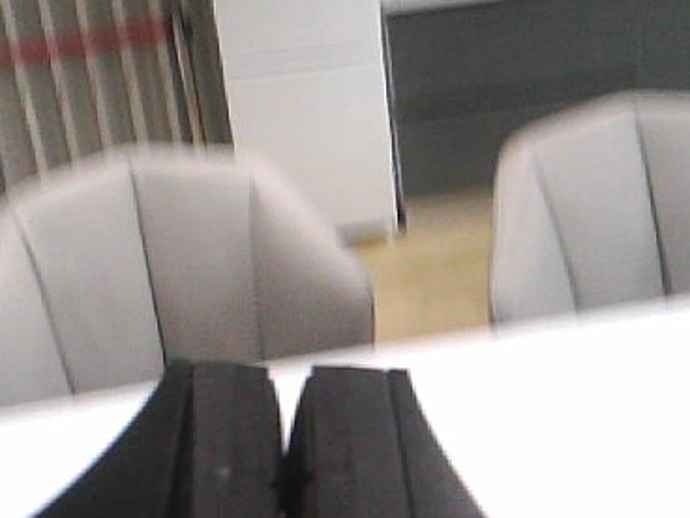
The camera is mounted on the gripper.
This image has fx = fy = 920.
<question>Of the two, point <539, 158> and point <660, 507>, which is closest to the camera? Reply in plain English.</question>
<answer>Point <660, 507> is nearer.</answer>
<question>Of the two, point <522, 387> and point <539, 318>, which is closest to the camera? Reply in plain English.</question>
<answer>Point <522, 387> is nearer.</answer>
<question>Of the two, point <529, 342> and point <126, 229>, which is closest to the camera? Reply in plain English.</question>
<answer>Point <529, 342> is nearer.</answer>
<question>Find the distance between point <60, 470> and the camera. [cm] Reply in plain English.</question>
<answer>The camera is 77.2 cm from point <60, 470>.</answer>
<question>For the log: distance between point <522, 387> and point <660, 507>? [cm] Reply in plain English.</question>
<answer>They're about 19.1 cm apart.</answer>
<question>Tell me how far it is between point <539, 158> and point <529, 342>. [cm] Reply in plain English.</question>
<answer>About 29.6 cm.</answer>
<question>What's the 3D distance point <539, 318> to point <60, 470>? [cm] Reply in plain English.</question>
<answer>I'd say 54.4 cm.</answer>
